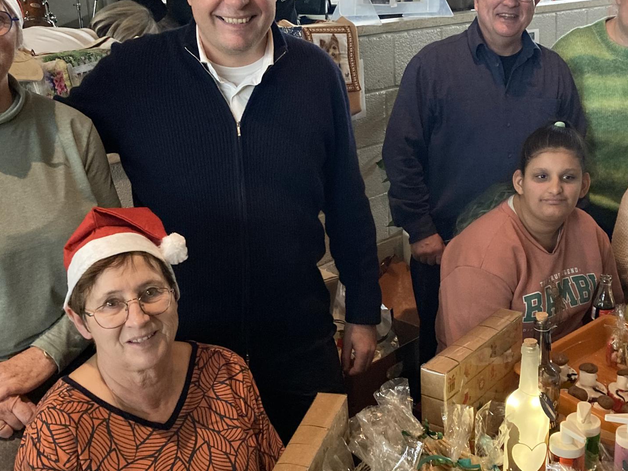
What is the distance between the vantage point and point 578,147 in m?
2.01

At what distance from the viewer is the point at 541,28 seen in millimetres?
4241

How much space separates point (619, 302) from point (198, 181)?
127 cm

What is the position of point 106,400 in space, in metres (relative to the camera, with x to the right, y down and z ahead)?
(-0.39, 0.31, 1.42)

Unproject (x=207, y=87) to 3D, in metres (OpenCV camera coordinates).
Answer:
(-0.25, -0.35, 1.72)

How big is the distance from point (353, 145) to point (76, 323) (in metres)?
0.89

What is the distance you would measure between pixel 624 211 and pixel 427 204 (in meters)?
0.66

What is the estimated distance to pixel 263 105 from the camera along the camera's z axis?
5.76 ft

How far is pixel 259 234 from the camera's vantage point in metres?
1.79

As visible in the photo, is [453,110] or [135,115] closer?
[135,115]

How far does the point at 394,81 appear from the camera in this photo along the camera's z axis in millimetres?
3607

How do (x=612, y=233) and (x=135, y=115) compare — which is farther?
(x=612, y=233)

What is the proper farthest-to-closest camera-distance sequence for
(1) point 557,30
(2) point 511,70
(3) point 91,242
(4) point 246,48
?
(1) point 557,30 → (2) point 511,70 → (4) point 246,48 → (3) point 91,242

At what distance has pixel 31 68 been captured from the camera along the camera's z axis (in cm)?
206

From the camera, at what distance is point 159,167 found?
1.75m

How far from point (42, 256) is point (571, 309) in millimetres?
1387

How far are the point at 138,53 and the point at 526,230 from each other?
1.13m

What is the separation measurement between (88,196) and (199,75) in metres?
0.38

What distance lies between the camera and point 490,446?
1280mm

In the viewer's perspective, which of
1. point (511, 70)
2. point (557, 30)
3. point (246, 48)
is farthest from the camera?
point (557, 30)

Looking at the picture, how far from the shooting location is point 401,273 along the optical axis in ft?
11.5

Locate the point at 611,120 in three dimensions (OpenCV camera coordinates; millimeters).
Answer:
(1046, -404, 2506)
